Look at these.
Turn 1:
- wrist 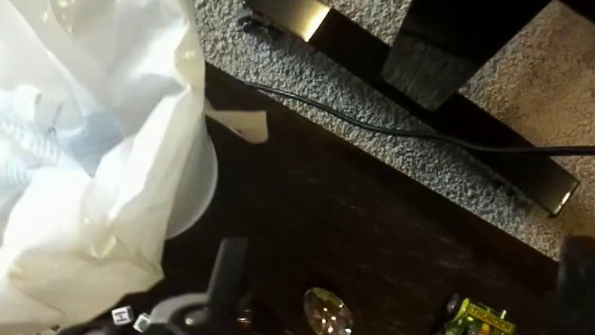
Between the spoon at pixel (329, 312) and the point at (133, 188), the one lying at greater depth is the spoon at pixel (329, 312).
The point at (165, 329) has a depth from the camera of 4 inches.
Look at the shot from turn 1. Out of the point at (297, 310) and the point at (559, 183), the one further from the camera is the point at (559, 183).
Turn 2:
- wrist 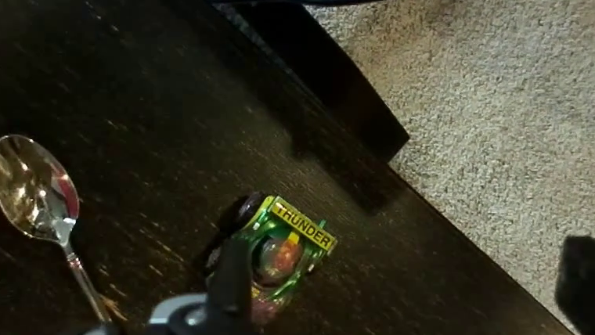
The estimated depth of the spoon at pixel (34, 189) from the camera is 14 inches.
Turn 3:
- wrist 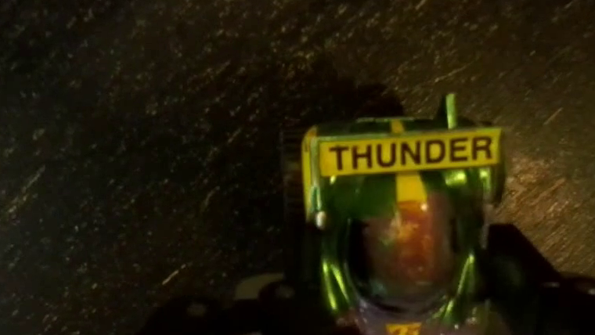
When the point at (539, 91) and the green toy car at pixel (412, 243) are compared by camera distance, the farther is the point at (539, 91).
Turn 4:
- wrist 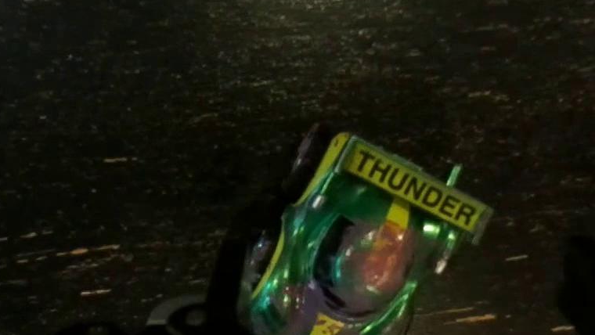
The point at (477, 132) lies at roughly 9 inches from the camera.
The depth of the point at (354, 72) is 9 inches.
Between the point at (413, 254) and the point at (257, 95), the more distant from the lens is the point at (257, 95).
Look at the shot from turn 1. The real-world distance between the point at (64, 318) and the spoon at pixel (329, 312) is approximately 13 inches.
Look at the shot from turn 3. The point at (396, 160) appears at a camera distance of 6 inches.
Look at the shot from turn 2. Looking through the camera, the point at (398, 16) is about 37 inches away.
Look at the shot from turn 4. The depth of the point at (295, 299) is 7 inches.
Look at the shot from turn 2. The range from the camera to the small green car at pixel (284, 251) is 14 inches.
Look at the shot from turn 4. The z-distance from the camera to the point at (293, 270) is 7 inches.
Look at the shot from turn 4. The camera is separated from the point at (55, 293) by 8 inches.
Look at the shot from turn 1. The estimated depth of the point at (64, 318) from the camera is 13 inches.
